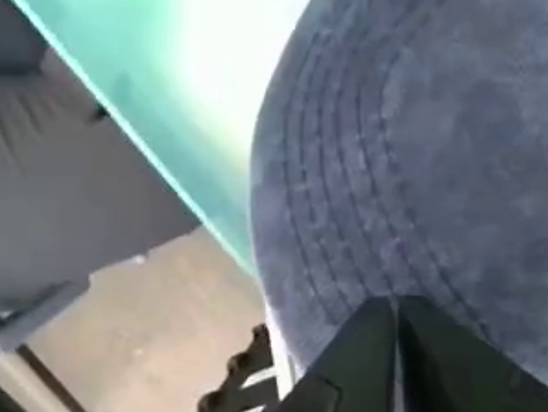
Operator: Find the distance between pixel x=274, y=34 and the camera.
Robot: ~17.6 cm
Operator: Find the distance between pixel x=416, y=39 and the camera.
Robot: ~11.4 cm
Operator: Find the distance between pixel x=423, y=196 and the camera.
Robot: ~11.2 cm
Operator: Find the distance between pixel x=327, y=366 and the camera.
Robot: ~7.5 cm
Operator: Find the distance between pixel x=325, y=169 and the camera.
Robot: ~12.2 cm
